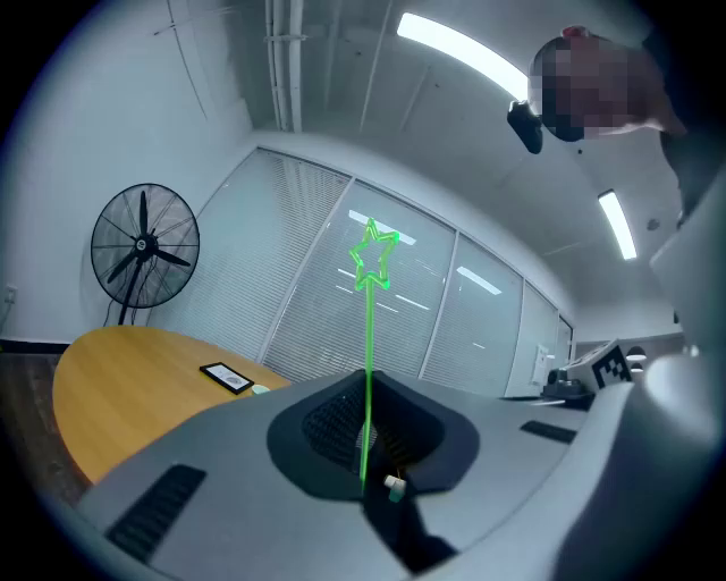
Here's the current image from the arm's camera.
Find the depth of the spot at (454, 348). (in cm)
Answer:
It's about 126.7 centimetres away.
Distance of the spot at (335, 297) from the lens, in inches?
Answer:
Approximately 46.4 inches.
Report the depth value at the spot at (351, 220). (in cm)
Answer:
I'd estimate 131.8 centimetres.
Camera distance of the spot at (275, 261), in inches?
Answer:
About 44.6 inches.
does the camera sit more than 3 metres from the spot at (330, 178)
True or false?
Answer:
false
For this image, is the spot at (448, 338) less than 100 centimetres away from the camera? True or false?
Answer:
false
